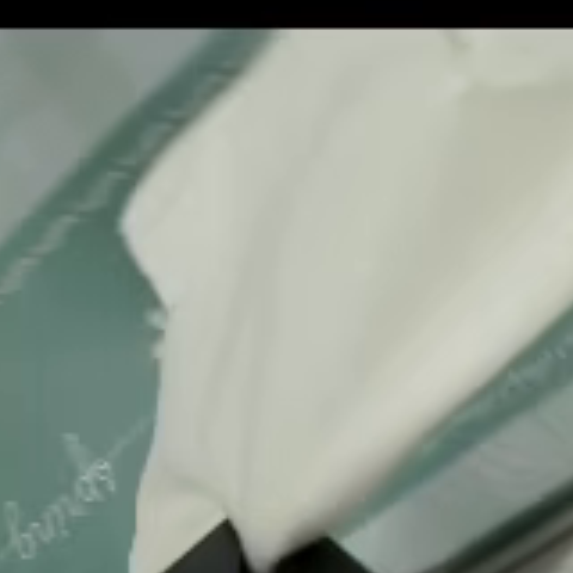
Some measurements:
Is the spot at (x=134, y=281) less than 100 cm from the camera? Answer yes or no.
Yes
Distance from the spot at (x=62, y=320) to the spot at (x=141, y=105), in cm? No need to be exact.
13 cm
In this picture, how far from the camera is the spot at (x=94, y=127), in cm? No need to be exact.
47 cm
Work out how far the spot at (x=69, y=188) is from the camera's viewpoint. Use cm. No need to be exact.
48 cm
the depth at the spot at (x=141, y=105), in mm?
464 mm
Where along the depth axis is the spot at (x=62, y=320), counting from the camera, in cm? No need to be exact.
49 cm
